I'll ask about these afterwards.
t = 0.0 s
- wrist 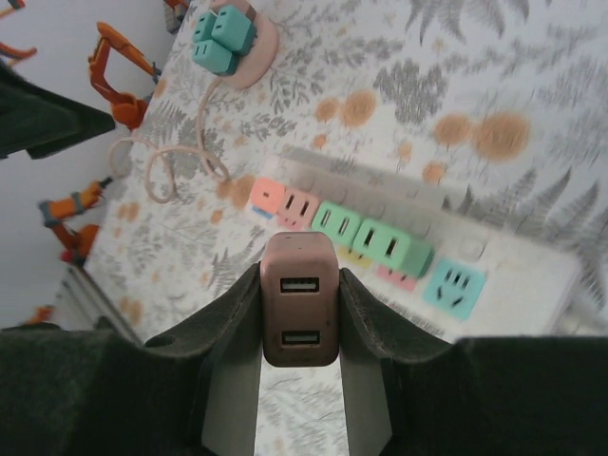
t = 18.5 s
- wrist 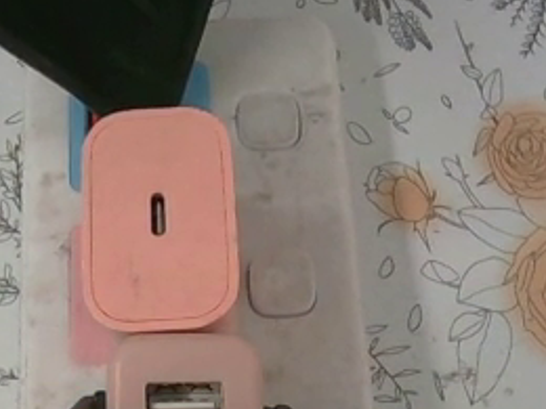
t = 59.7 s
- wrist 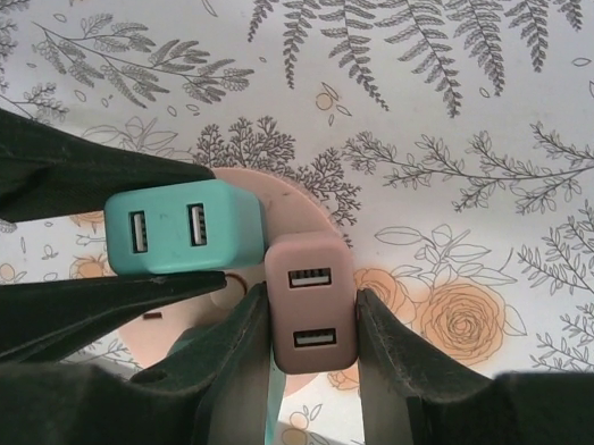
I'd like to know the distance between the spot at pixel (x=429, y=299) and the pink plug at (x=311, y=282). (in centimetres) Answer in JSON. {"answer_cm": 8.8}
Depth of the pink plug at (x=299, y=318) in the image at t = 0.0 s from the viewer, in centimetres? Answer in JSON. {"answer_cm": 12.1}
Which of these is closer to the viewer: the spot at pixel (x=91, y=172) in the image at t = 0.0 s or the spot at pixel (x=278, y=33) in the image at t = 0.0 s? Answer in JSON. {"answer": "spot at pixel (x=278, y=33) in the image at t = 0.0 s"}
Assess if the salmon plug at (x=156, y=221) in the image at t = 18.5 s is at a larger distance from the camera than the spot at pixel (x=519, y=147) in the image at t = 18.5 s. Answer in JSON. {"answer": false}
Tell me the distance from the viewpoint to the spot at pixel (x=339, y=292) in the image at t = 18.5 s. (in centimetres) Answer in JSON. {"answer_cm": 19.3}
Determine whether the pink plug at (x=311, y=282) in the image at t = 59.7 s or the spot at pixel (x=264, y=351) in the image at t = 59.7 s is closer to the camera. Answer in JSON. {"answer": "spot at pixel (x=264, y=351) in the image at t = 59.7 s"}
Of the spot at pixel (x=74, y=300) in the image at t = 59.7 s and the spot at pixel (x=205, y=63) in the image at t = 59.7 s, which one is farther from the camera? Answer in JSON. {"answer": "spot at pixel (x=205, y=63) in the image at t = 59.7 s"}
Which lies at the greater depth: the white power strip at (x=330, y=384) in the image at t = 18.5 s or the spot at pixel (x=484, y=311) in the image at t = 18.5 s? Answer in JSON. {"answer": "spot at pixel (x=484, y=311) in the image at t = 18.5 s"}
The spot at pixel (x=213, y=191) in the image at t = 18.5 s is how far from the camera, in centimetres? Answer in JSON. {"answer_cm": 14.8}
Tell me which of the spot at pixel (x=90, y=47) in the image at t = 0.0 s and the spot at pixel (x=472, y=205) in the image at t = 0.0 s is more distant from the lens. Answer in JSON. {"answer": "spot at pixel (x=90, y=47) in the image at t = 0.0 s"}
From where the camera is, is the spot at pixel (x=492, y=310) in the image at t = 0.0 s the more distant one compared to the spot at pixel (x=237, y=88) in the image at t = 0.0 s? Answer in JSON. {"answer": false}
